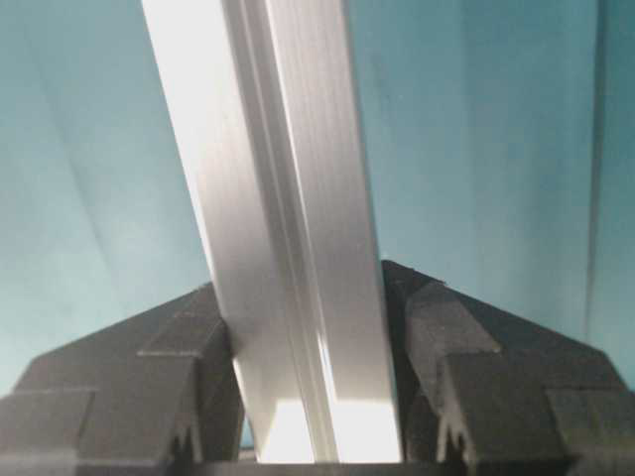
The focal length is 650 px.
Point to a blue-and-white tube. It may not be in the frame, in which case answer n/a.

n/a

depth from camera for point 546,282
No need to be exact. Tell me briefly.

453 mm.

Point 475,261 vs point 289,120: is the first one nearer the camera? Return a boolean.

False

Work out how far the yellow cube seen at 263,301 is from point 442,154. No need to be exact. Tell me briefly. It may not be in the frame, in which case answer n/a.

n/a

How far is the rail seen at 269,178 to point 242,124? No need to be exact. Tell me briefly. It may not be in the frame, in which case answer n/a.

Close to 10 mm.

